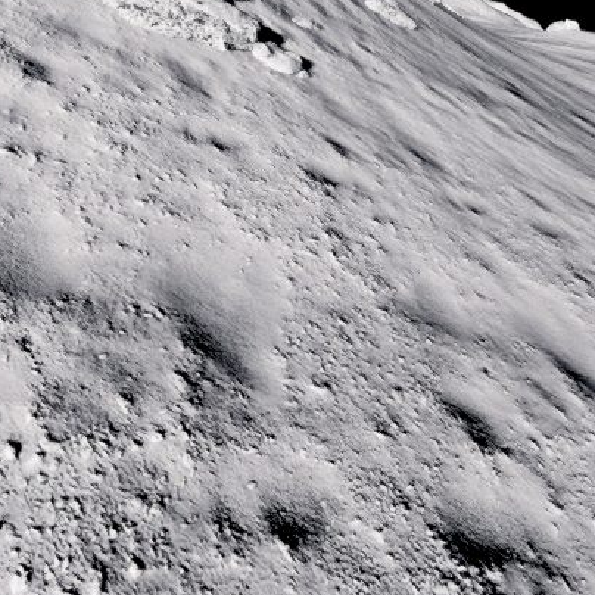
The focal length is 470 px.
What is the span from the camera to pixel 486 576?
11.3ft

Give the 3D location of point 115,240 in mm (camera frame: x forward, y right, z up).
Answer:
(4048, -1616, 510)

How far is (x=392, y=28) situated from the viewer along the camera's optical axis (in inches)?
535

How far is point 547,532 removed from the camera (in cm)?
389

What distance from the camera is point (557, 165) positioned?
1088 centimetres

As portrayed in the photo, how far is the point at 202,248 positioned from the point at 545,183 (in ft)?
26.7

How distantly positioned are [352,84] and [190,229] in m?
6.18

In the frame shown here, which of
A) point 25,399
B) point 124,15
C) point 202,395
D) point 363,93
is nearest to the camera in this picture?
point 25,399

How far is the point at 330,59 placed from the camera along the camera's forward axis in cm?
949

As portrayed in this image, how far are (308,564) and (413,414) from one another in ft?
5.11

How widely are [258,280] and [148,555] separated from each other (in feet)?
7.90

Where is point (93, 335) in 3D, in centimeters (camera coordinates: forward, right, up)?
(339, -149, -26)

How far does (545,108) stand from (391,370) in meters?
15.1

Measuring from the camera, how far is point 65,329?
3328 millimetres

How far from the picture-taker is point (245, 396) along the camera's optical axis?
3578 mm

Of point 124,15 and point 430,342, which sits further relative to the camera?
point 124,15

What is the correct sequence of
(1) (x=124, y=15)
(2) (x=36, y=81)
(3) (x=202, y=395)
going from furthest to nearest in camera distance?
(1) (x=124, y=15) > (2) (x=36, y=81) > (3) (x=202, y=395)

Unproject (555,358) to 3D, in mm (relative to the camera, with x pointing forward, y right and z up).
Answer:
(5573, 2860, -641)

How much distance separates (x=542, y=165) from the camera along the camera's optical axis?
34.4ft

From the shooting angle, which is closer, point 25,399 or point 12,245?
point 25,399

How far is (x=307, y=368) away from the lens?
400 cm

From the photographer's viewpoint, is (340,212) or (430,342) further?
(340,212)

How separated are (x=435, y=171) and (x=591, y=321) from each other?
3140 mm
